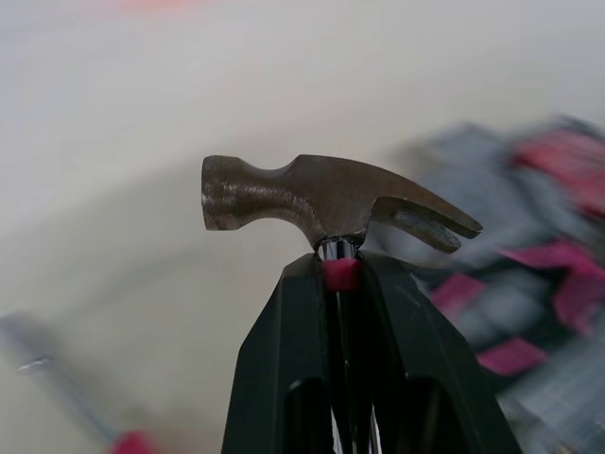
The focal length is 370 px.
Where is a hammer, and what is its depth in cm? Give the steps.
Pixel: (321, 194)
Edge pixels: (201, 198), (453, 205)
Span in pixels = sqrt((453 - 201)**2 + (205 - 198)**2) = 252 px
Actual span ~ 6.8 cm
Distance from the camera = focal length * actual span / span in pixels = 370 * 6.8 / 252 = 10.0 cm
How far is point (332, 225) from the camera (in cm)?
9.5
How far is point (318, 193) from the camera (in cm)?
9.8
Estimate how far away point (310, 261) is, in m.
0.10
